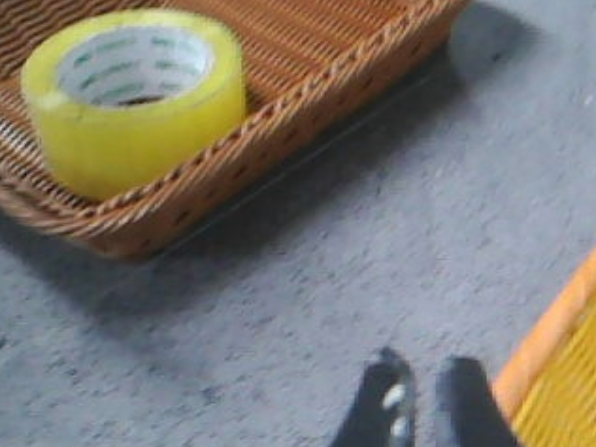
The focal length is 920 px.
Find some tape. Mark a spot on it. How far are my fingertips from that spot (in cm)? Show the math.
Where the fingertips would meet: pixel (418, 425), depth ≈ 11.7 cm
Tape: pixel (131, 91), depth ≈ 51.8 cm
Ahead = object depth − fingertip depth = 51.8 − 11.7 = 40.1 cm
Right of the fingertips ≈ -15.8 cm
Down from the fingertips ≈ -7.8 cm
Distance = √(ahead² + right² + down²) = √(40.1² + (-15.8)² + (-7.8)²) = 43.8 cm
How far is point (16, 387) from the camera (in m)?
0.41
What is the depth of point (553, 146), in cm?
53.7
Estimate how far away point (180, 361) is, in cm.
41.5
